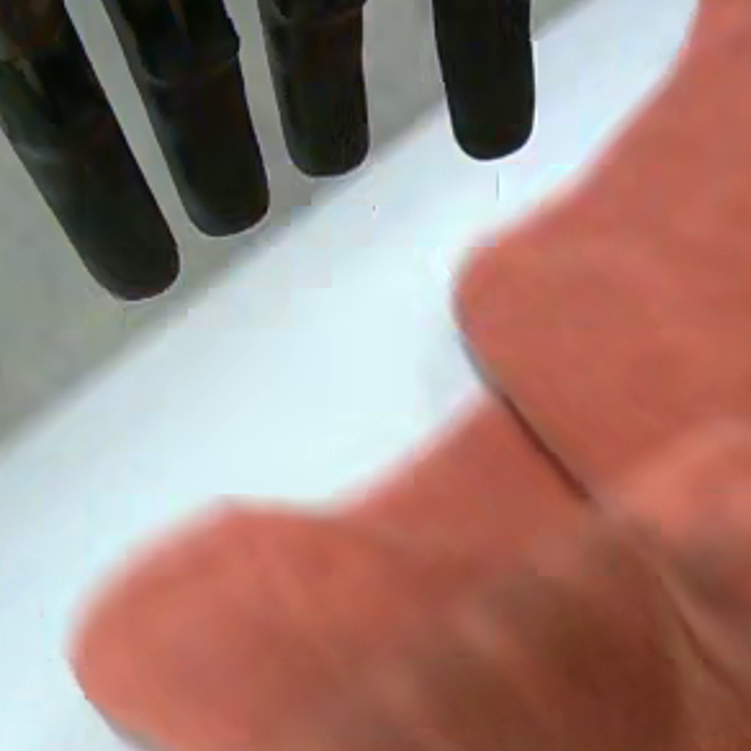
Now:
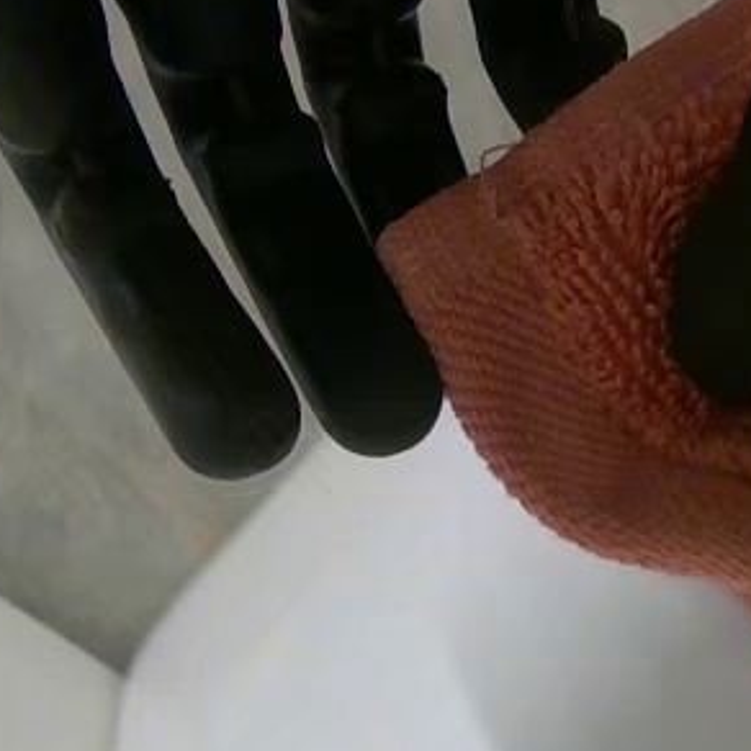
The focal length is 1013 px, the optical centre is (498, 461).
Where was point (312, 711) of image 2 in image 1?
out of view
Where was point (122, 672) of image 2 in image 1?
out of view
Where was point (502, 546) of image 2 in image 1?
out of view
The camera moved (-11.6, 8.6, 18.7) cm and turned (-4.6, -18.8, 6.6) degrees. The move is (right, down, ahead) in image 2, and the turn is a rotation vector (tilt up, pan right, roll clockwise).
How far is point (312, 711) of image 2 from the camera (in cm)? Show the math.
In image 1: out of view, so can't triangulate
Estimated depth ≈ 35.7 cm
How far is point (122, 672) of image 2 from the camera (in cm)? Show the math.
In image 1: out of view, so can't triangulate
Estimated depth ≈ 57.2 cm
